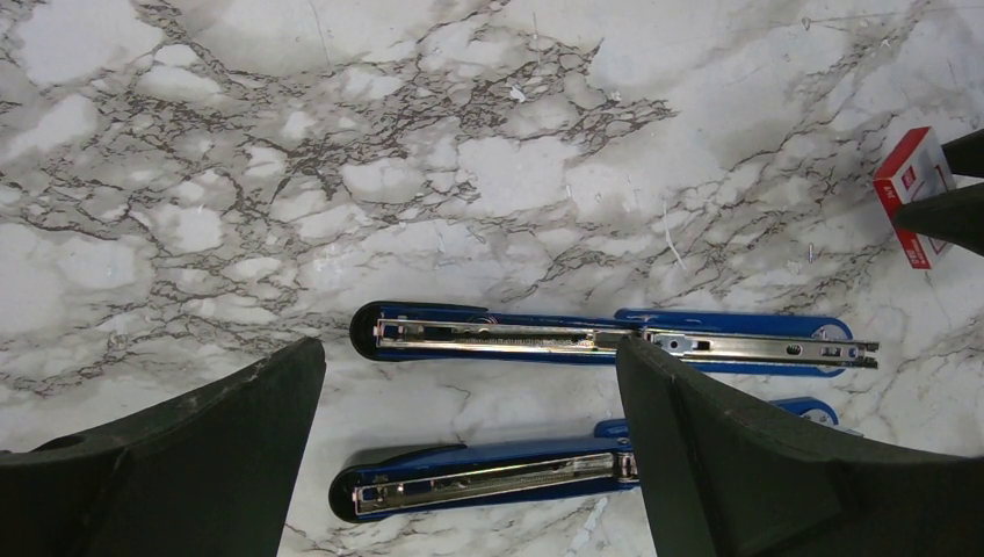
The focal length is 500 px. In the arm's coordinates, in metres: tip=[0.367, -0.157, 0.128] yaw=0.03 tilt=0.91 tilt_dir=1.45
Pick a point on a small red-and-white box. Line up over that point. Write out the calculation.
Small red-and-white box: pixel (913, 176)
Where the gripper would land: (442, 329)
Gap right in the picture: about 0.239 m
Gap up in the picture: about 0.077 m
Picture right, in the arm's axes = (cos(yaw), sin(yaw)) = (cos(0.03), sin(0.03)) = (1.000, 0.030)
Picture up, in the arm's axes = (-sin(yaw), cos(yaw)) = (-0.030, 1.000)
Move = gap right * picture right + gap up * picture up = 0.239 * (1.000, 0.030) + 0.077 * (-0.030, 1.000) = (0.237, 0.084) m
New position = tip + move = (0.367, -0.157) + (0.237, 0.084) = (0.604, -0.073) m
Length of the move = sqrt(0.237^2 + 0.084^2) = 0.251 m
Lined up to begin with (within 0.02 m)? 0.251 >= 0.02, so no
